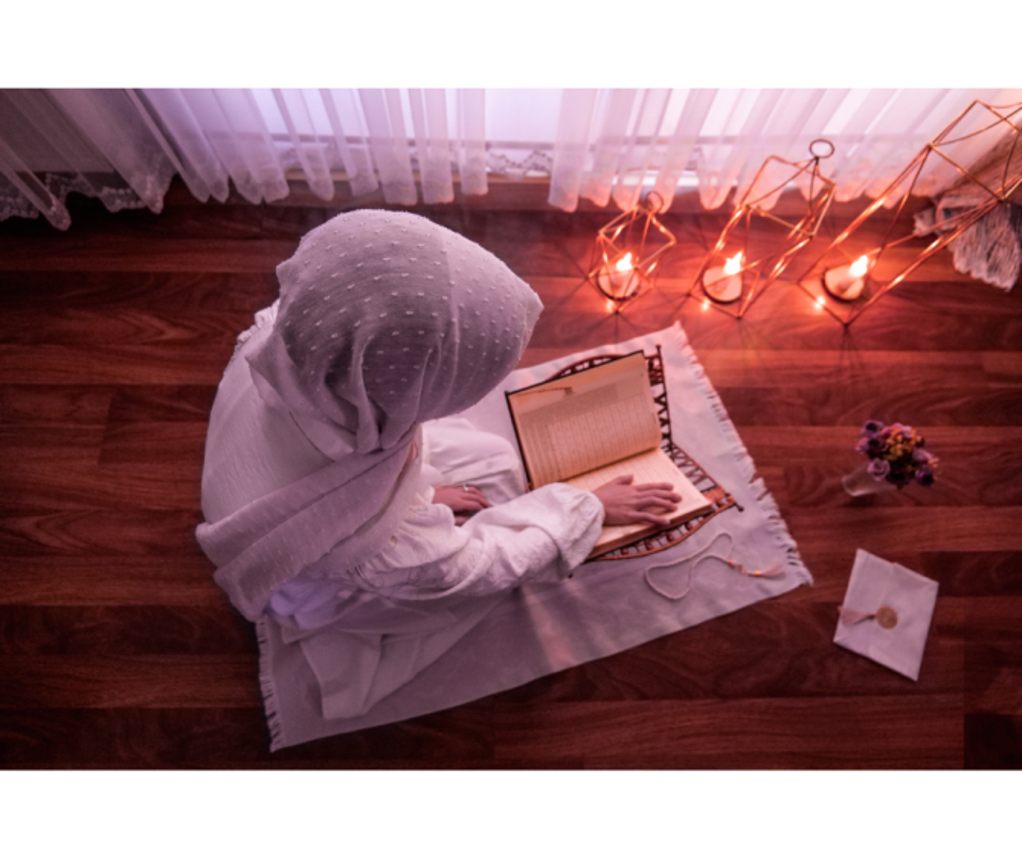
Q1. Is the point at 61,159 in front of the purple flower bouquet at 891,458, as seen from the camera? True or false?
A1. False

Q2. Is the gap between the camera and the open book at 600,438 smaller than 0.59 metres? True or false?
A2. False

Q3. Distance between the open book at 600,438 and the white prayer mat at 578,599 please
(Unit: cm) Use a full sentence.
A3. The vector from the open book at 600,438 to the white prayer mat at 578,599 has a length of 35.0 centimetres.

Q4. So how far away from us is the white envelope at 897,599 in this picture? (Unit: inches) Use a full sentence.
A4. The white envelope at 897,599 is at a depth of 60.8 inches.

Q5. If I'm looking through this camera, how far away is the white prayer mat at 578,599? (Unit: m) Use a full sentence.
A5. From the viewpoint of this photo, the white prayer mat at 578,599 is 1.514 metres away.

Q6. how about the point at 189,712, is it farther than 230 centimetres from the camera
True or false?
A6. False

